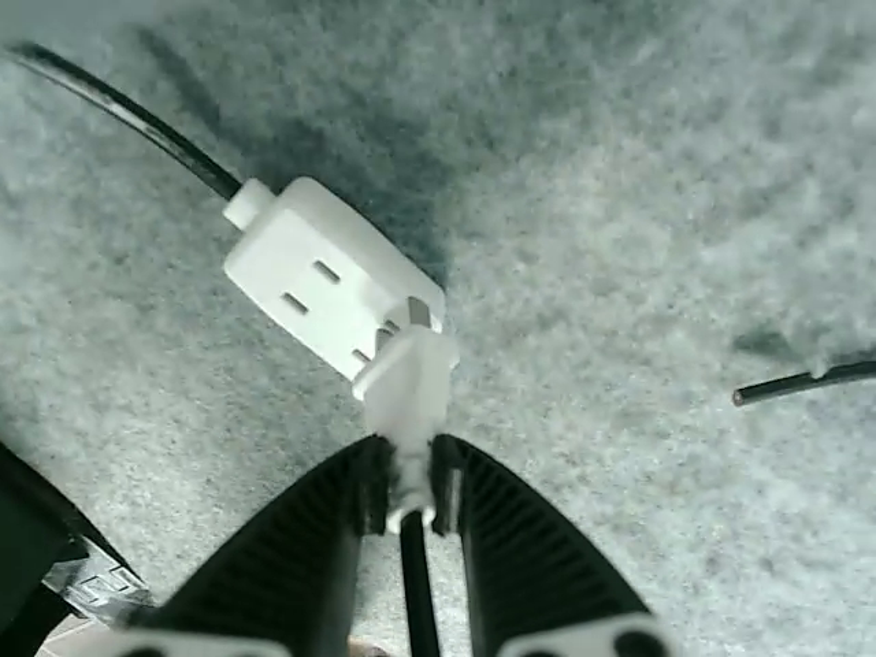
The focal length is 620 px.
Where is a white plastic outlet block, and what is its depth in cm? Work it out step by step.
Position in the image: (315, 266)
Edges: (236, 196), (384, 326)
Size in pixels = sqrt((384 - 236)**2 + (326 - 196)**2) = 197 px
True size ~ 4.5 cm
Depth = focal length * true size / size in pixels = 620 * 4.5 / 197 = 14.2 cm
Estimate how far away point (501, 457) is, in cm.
19.0
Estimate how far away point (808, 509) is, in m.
0.191
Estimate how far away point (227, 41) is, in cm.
13.3
